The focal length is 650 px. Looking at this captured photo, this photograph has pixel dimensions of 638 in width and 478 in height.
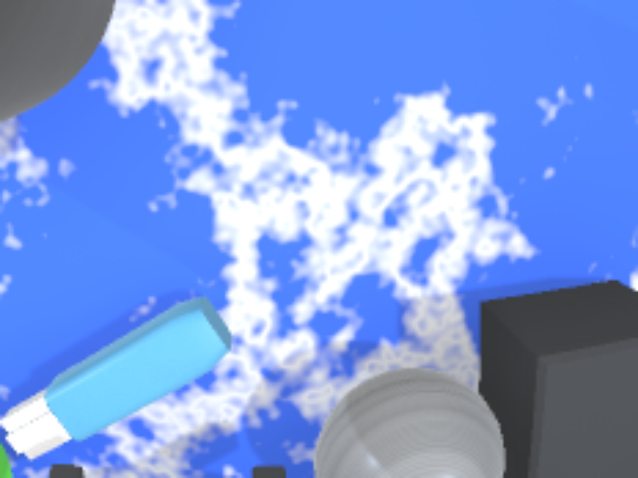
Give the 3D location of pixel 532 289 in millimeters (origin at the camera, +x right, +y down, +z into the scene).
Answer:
(50, 12, 147)

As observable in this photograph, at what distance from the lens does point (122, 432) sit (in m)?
0.145

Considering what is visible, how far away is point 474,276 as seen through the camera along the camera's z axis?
0.474 feet

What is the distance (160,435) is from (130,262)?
1.69 inches

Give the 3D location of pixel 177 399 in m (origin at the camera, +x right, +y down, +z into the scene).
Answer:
(-0.032, 0.037, 0.144)

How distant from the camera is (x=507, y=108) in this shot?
13.7 cm

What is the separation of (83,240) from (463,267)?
0.275ft

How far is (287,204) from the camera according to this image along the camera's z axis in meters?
0.137

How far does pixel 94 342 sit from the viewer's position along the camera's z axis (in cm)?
13.9

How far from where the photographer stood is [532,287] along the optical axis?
14.6 cm

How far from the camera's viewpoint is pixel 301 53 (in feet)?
0.428

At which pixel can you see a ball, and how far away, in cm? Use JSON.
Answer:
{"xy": [408, 462], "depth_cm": 11.2}

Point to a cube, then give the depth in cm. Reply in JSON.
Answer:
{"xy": [584, 391], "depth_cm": 11.3}

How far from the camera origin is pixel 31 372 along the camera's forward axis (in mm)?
140

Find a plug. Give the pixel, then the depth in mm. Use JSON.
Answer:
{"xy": [122, 377], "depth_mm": 127}
